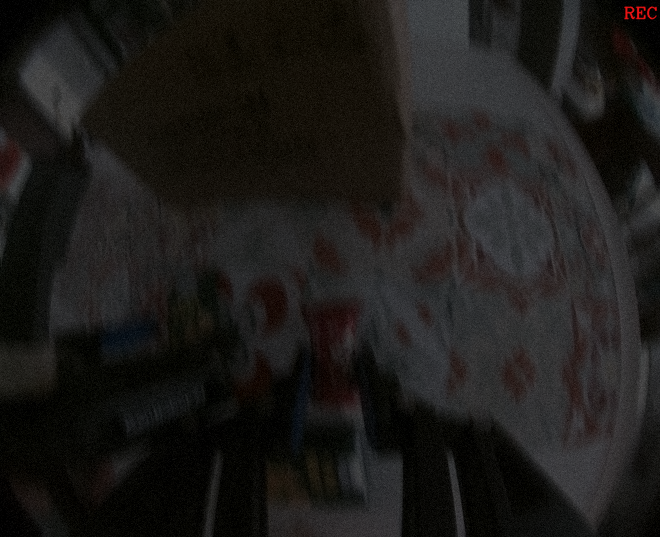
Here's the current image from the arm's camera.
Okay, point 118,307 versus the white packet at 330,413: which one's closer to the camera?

the white packet at 330,413

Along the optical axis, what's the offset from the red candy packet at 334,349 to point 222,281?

6.2 centimetres

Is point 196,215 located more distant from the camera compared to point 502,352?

yes

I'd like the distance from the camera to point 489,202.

14.9 centimetres

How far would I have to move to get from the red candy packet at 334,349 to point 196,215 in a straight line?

18.5 centimetres

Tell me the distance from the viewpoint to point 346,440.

11.2 centimetres

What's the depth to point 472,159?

16.4 centimetres

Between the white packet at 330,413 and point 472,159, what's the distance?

20.7 centimetres

